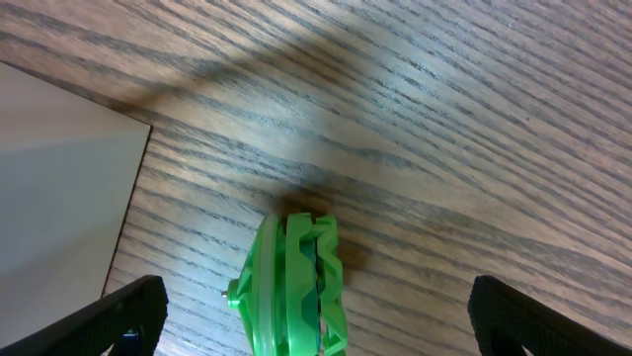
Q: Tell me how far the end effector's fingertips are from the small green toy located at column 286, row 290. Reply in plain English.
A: Right now, the small green toy located at column 286, row 290 is 0.6 in from the gripper tips.
